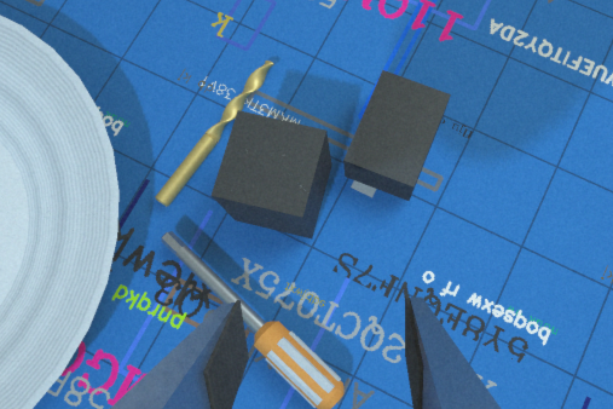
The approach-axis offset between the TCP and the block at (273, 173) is 8.2 centimeters.
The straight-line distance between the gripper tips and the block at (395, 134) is 11.5 centimeters.
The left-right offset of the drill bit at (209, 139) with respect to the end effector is 6.0 centimeters to the left.
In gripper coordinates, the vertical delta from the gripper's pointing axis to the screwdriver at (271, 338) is 4.6 centimeters down.
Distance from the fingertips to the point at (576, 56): 20.0 centimeters.
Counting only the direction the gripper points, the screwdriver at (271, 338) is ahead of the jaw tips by 6.4 centimeters.
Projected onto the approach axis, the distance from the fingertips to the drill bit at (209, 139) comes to 12.2 centimeters.
